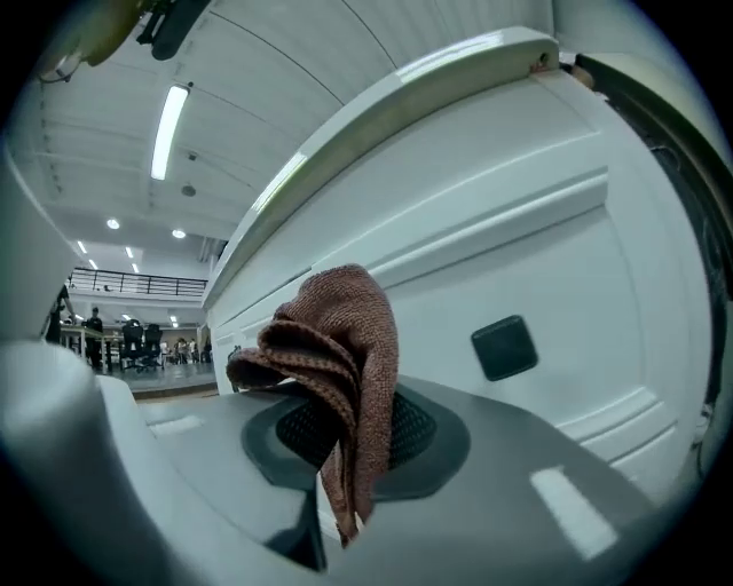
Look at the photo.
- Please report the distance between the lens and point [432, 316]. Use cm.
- About 12 centimeters.
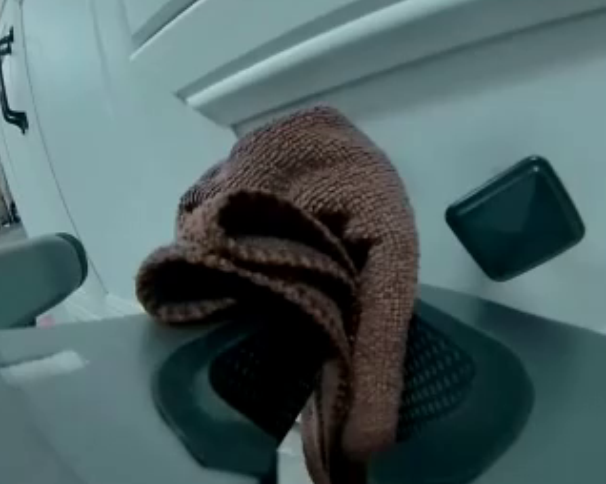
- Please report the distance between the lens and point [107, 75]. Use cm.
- About 14 centimeters.
